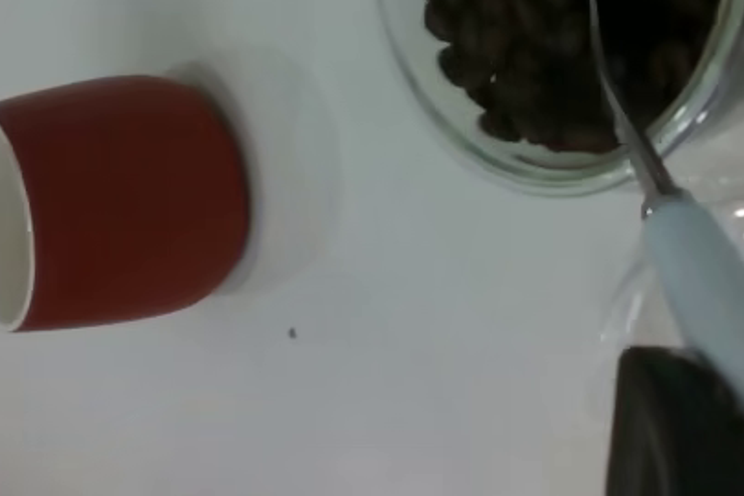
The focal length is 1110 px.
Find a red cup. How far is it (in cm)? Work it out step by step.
Location: (105, 197)
Edges: (86, 82), (116, 319)
Span in pixels = √((116 − 86)² + (319 − 82)²) = 239 px
Physical span ≈ 8.7 cm
Depth = focal length × physical span ÷ span in pixels = 1110 × 8.7 ÷ 239 = 40.4 cm
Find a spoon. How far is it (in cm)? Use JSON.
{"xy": [730, 320], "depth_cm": 11.8}
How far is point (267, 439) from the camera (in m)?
0.432
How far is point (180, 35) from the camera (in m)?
0.446
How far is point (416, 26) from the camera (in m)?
0.231
